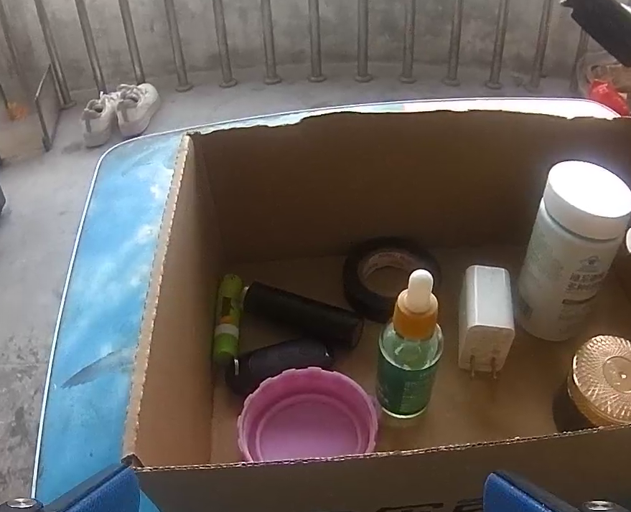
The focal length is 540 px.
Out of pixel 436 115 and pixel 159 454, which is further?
pixel 436 115

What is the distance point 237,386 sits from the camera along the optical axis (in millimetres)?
286

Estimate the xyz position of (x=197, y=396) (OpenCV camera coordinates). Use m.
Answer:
(-0.058, 0.068, 0.253)

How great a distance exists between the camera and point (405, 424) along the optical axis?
0.901 feet

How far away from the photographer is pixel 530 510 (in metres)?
0.098

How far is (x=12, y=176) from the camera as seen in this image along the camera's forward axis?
136.3 centimetres

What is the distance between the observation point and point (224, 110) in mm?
1515

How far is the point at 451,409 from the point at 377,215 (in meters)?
0.131

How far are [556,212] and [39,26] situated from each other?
1777 mm

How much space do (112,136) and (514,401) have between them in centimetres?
142.3

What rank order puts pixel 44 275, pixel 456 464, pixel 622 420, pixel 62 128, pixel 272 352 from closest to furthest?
pixel 456 464
pixel 622 420
pixel 272 352
pixel 44 275
pixel 62 128

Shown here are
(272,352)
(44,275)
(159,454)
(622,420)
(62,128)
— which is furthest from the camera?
(62,128)

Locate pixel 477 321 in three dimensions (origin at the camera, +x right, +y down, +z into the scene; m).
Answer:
(0.085, 0.033, 0.273)

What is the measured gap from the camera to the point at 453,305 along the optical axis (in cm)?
33.1

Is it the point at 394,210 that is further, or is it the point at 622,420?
the point at 394,210

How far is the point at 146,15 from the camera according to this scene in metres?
1.517

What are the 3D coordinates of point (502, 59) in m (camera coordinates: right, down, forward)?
(0.592, -0.652, 1.586)

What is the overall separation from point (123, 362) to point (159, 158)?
237mm

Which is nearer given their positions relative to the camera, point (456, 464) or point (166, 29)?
point (456, 464)

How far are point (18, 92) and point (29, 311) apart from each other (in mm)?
1012

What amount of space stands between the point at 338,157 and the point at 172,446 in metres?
0.191

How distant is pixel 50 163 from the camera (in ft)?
4.582

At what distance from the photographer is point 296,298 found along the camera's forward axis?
1.041 feet
